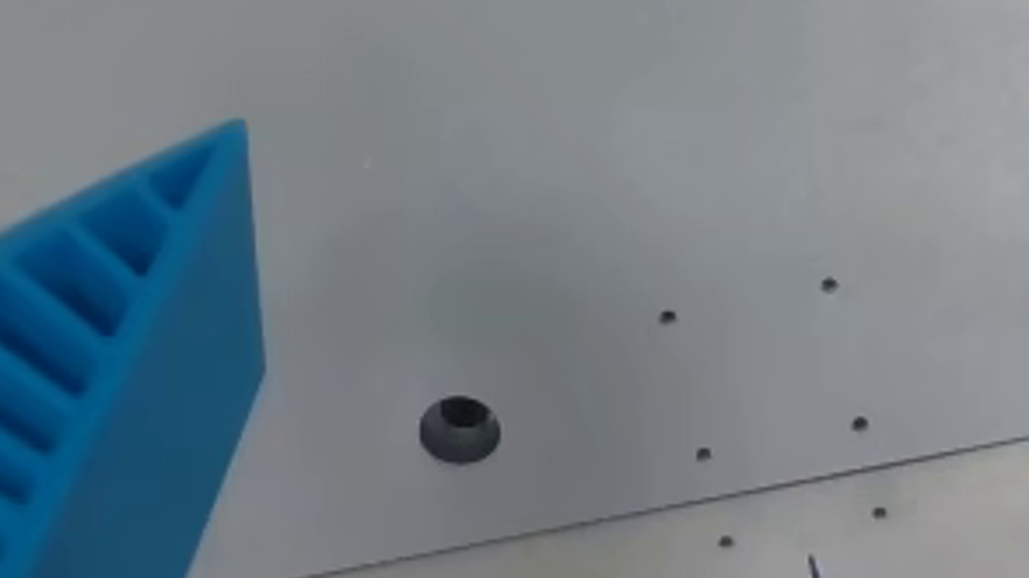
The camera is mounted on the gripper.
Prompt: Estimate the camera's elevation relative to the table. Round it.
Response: It's 16in up.

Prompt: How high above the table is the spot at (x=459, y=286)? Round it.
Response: Its height is 0in.

